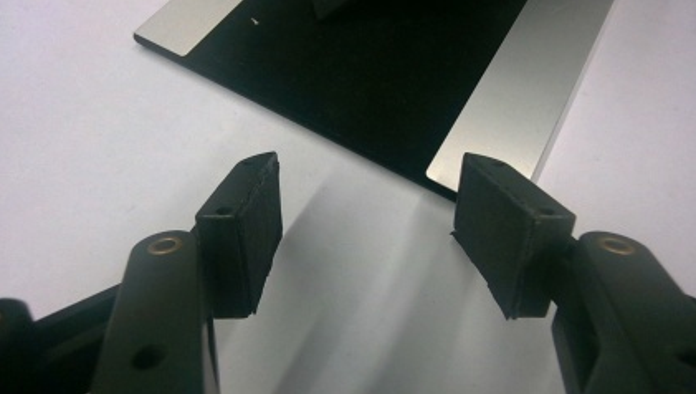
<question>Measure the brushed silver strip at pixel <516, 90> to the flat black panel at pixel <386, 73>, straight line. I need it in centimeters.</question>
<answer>4.8 centimeters</answer>
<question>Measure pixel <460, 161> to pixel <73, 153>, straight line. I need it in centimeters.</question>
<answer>13.5 centimeters</answer>
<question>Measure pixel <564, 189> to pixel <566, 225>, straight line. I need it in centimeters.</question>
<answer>5.3 centimeters</answer>
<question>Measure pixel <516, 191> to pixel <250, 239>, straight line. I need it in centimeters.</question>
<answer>5.6 centimeters</answer>
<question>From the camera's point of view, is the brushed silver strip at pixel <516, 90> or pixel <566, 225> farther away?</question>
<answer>the brushed silver strip at pixel <516, 90></answer>
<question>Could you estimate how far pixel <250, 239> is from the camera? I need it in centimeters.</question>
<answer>7.0 centimeters</answer>
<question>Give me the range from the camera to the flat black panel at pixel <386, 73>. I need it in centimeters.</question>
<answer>13.5 centimeters</answer>
